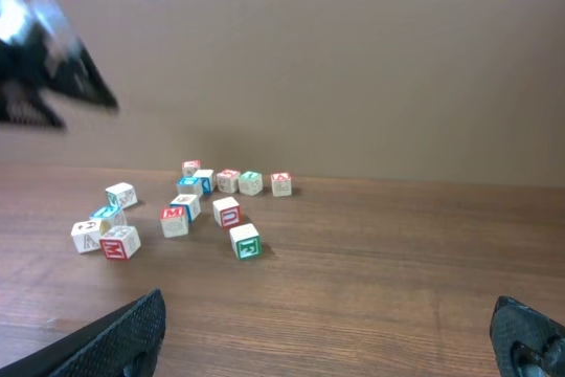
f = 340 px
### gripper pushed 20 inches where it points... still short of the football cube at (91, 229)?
no

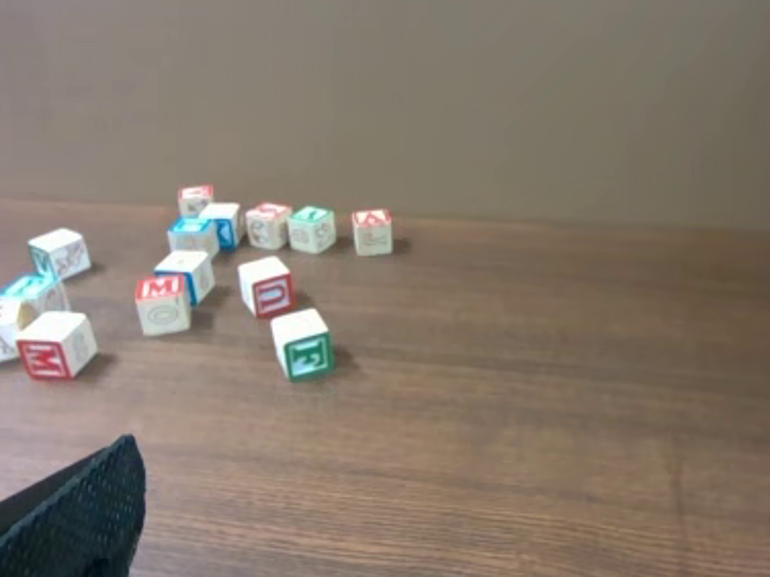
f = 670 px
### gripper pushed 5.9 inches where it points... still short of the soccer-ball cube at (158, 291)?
yes

